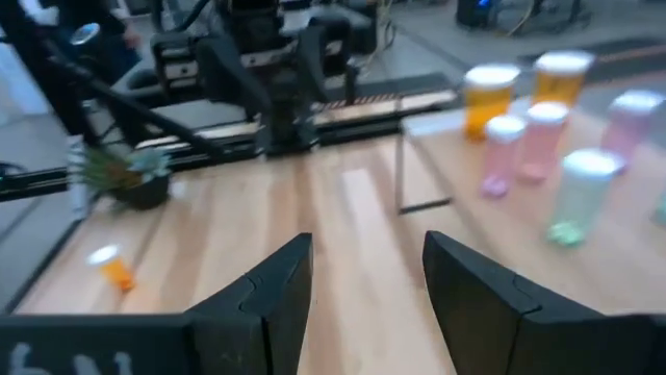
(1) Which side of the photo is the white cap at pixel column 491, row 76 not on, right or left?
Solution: Left.
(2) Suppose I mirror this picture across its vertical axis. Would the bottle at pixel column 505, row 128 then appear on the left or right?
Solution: Left.
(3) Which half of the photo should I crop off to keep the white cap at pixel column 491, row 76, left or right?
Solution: Left.
